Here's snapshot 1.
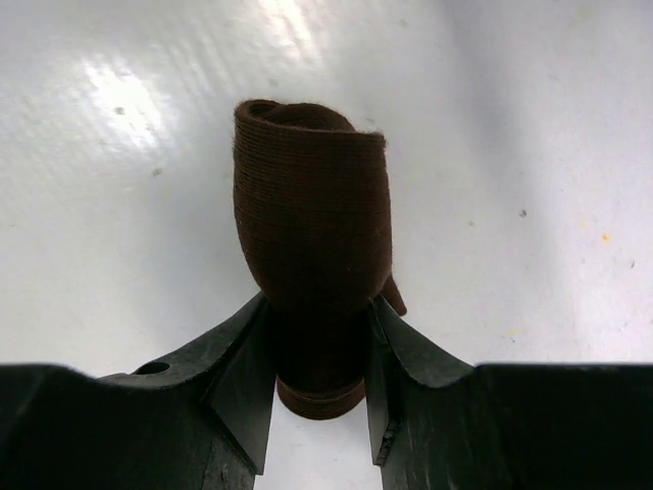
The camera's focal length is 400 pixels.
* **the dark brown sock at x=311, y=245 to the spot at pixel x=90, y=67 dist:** 9.2 cm
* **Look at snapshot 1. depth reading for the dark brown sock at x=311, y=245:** 10.7 cm
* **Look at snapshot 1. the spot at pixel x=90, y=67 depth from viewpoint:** 12.6 cm
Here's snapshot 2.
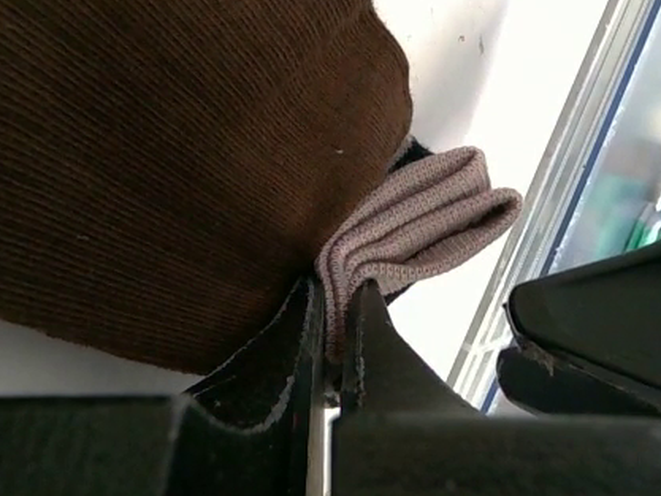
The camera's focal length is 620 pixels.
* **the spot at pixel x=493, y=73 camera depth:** 19.9 cm
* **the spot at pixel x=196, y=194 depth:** 10.4 cm
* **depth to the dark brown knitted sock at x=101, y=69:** 8.3 cm
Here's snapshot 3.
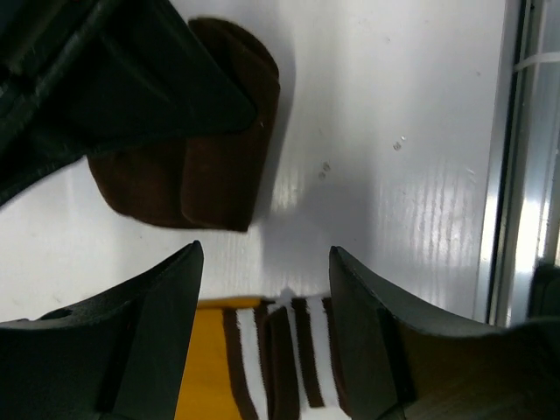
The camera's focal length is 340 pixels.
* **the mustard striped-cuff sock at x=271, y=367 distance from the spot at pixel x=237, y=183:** 11.2 cm
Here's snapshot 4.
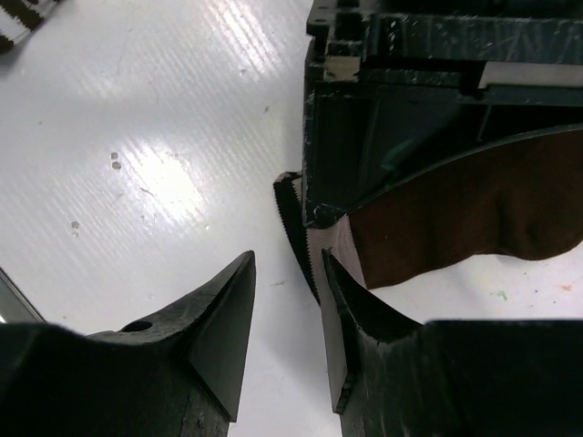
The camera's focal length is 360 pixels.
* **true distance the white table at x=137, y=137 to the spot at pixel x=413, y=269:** 16.5 cm
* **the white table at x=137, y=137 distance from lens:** 18.7 cm
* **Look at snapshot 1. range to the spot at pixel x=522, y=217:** 16.5 cm
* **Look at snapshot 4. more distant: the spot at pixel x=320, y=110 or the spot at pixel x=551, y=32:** The spot at pixel x=320, y=110
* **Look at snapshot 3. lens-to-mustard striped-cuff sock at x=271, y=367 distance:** 20.3 cm
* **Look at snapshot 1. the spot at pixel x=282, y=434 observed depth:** 18.2 cm
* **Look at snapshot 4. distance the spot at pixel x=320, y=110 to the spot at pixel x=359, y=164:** 3.1 cm
